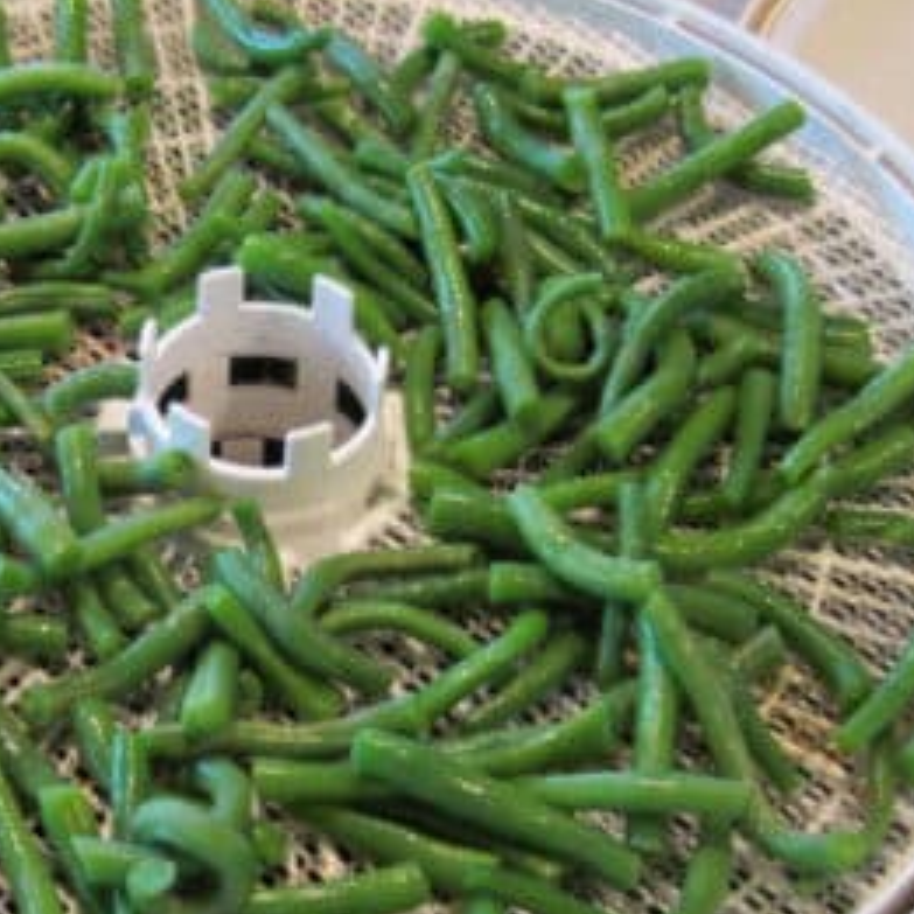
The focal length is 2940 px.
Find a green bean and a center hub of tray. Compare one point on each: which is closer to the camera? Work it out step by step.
Green bean: pixel (22, 884), depth ≈ 53.2 cm
Center hub of tray: pixel (271, 407), depth ≈ 62.4 cm
Compare the depths: 53.2 < 62.4
Closer: green bean
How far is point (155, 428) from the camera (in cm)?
58.7
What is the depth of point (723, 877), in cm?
52.9
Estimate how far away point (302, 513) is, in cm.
58.3
